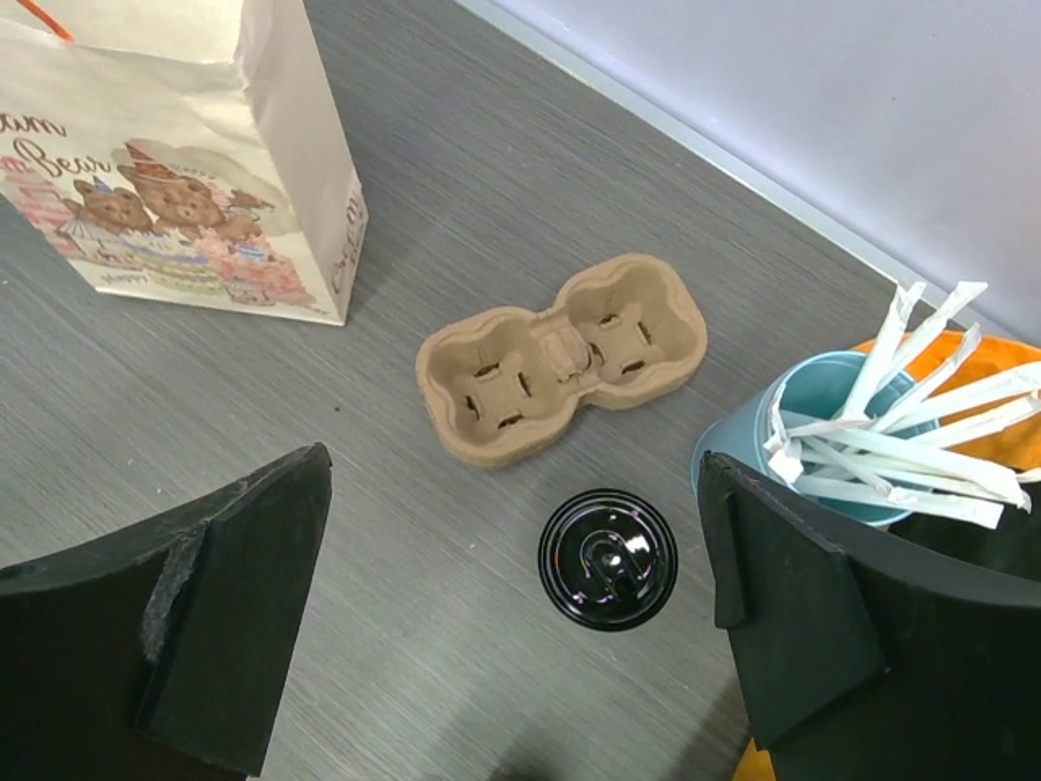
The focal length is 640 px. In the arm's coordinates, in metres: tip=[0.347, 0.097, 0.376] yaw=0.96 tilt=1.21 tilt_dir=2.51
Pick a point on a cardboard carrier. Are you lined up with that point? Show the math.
Cardboard carrier: at (561, 360)
Going straight down, the gripper lands at: (496, 565)
Gap right in the picture ~ 0.043 m
Gap up in the picture ~ 0.139 m
Picture right, in the arm's axes = (cos(yaw), sin(yaw)) = (cos(0.96), sin(0.96)) = (0.574, 0.819)
Picture up, in the arm's axes = (-sin(yaw), cos(yaw)) = (-0.819, 0.574)
Move = gap right * picture right + gap up * picture up = 0.043 * (0.574, 0.819) + 0.139 * (-0.819, 0.574) = (-0.089, 0.115) m
New position = tip + move = (0.347, 0.097) + (-0.089, 0.115) = (0.258, 0.212) m
Length of the move = sqrt((-0.089)**2 + 0.115**2) = 0.145 m
Lined up (within 0.02 m)? 0.145 >= 0.02, so no
